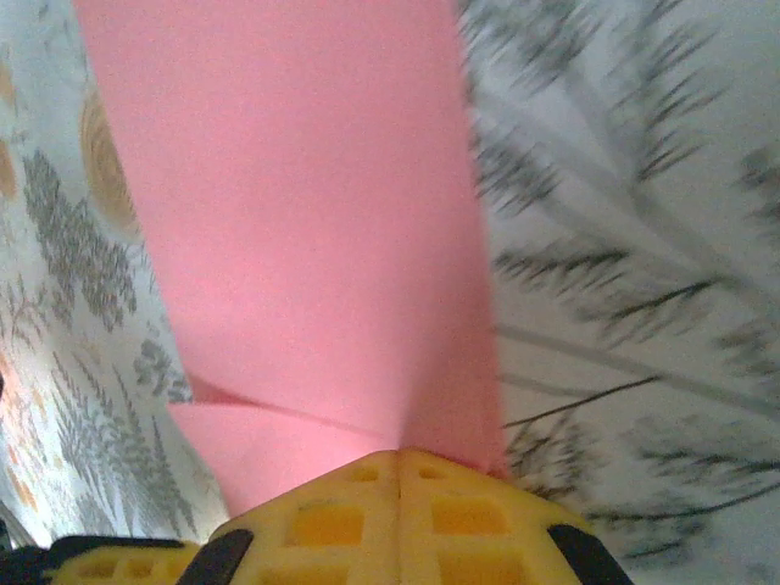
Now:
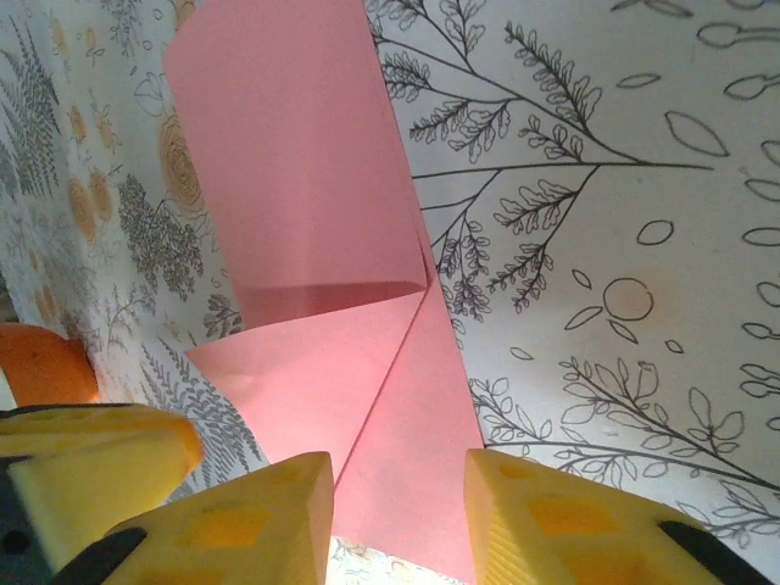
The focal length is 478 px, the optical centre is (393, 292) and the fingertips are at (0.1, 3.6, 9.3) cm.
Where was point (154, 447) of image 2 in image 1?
out of view
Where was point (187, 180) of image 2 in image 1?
[118, 191]
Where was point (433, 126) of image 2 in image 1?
[543, 266]
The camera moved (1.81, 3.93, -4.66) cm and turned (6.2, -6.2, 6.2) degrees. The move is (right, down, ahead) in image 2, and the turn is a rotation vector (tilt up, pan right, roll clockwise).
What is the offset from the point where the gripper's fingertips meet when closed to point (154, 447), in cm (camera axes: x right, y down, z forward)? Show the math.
Same point in image 1: out of view, so can't triangulate
Depth by eye ≈ 13.5 cm
Right of the camera = (x - centre x) * depth / focal length = (154 - 393) * 13.5 / 478 = -6.8 cm
Down from the camera = (y - centre y) * depth / focal length = (447 - 292) * 13.5 / 478 = 4.4 cm
Offset = (right, down, depth) - fingertips = (-6.8, 4.4, 13.5) - (0.1, 3.6, 9.3) = (-6.9, 0.8, 4.2) cm
Between the fingers? no
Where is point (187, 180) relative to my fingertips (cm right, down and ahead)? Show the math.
Same point in image 1: (118, 191)
Lens distortion: small
Without the rotation = (118, 191) rotated by (-6.2, 6.2, -6.2) degrees = (180, 273)
Shift in y = 273 - 180 = 93 px
Pixels from centre = 273 - 292 = -19 px
Depth = (focal length * move down - pixels from centre * move ahead) / shift = (478 * 3.93 - (-19) * (-4.66)) / 93 = (1878.54 - 88.54) / 93 = 1790 / 93 = 19.2 cm
Right of the camera = (x - centre x) * depth / focal length = (187 - 393) * 19.2 / 478 = -8.3 cm
Down from the camera = (y - centre y) * depth / focal length = (180 - 292) * 19.2 / 478 = -4.5 cm
Offset = (right, down, depth) - fingertips = (-8.3, -4.5, 19.2) - (0.1, 3.6, 9.3) = (-8.4, -8.1, 9.9) cm
Between the fingers? no
